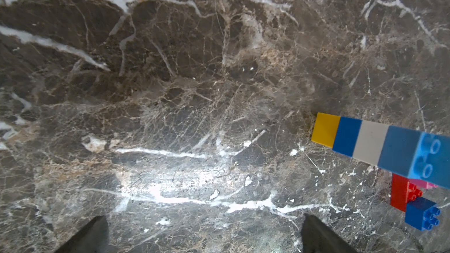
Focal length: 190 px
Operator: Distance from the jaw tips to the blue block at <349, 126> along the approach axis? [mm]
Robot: 91 mm
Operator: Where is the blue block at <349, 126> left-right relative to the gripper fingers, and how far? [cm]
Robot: Right: 13.1 cm
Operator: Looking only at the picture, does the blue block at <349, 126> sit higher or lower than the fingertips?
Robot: Higher
